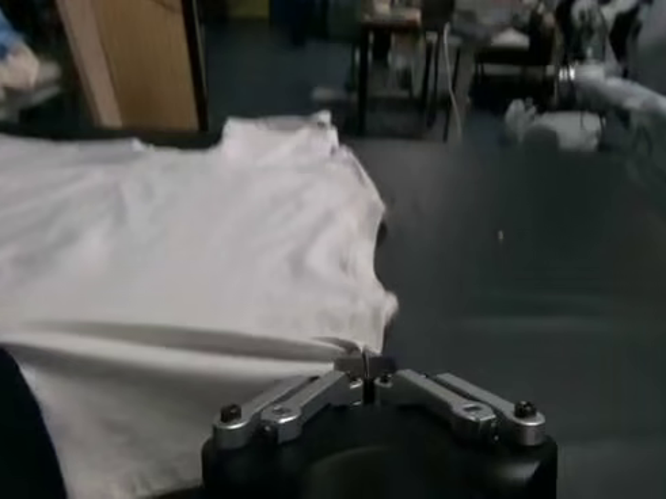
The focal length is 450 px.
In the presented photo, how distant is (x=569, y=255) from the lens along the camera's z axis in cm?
44.9

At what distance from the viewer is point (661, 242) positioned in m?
0.470

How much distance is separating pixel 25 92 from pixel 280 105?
262.8cm

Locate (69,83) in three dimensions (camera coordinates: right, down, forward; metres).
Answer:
(-0.657, -0.415, 1.127)

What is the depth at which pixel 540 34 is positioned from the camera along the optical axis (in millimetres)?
2809

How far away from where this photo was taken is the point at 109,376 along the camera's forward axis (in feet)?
1.003

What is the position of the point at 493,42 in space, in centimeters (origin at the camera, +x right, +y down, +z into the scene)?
(53.8, -69.3, 149.2)

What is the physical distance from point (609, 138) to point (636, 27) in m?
1.241

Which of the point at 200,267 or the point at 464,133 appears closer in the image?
the point at 200,267

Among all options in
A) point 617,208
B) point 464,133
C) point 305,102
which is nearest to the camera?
point 617,208

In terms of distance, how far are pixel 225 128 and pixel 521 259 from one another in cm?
48.1

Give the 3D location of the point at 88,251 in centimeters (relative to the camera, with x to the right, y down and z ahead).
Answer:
(-23.7, 0.2, 43.6)

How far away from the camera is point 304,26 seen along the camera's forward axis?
5.791 meters

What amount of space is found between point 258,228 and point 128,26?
178.8 centimetres

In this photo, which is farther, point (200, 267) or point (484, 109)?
point (484, 109)

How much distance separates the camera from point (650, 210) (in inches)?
20.64

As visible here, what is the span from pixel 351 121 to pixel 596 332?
300.8cm

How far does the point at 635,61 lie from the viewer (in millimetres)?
1572

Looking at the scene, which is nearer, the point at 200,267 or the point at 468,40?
the point at 200,267

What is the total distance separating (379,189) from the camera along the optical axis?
1.837 ft

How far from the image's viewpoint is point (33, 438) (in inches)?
11.07

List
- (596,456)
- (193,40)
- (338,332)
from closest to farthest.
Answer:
(596,456)
(338,332)
(193,40)

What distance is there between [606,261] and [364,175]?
291 millimetres
